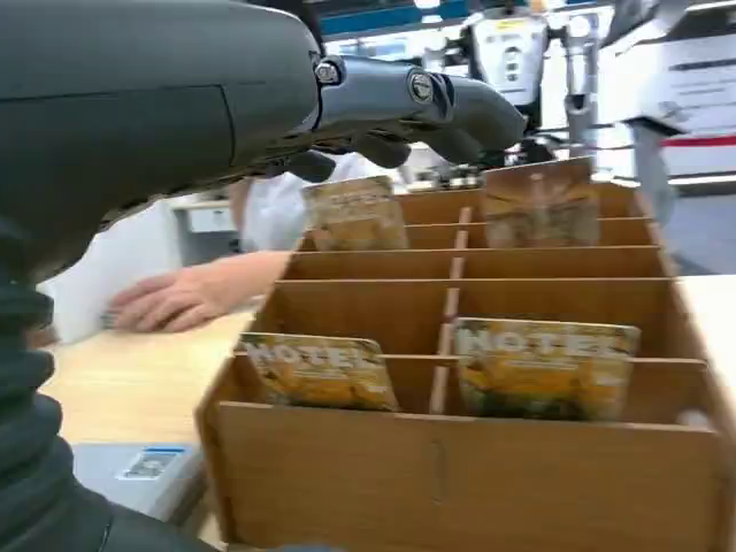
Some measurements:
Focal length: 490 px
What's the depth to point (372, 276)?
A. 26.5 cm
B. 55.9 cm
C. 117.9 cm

A.

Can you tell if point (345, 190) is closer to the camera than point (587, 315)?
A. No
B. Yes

A.

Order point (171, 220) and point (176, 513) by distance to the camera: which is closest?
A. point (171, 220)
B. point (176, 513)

B.

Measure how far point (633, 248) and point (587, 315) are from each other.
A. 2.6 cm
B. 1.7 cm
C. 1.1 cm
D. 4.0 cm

D.

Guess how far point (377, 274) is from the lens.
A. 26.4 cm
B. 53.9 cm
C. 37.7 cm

A.

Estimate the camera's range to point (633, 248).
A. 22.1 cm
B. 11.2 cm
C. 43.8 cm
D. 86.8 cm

A.

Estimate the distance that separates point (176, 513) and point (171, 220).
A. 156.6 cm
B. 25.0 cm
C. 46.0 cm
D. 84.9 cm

C.

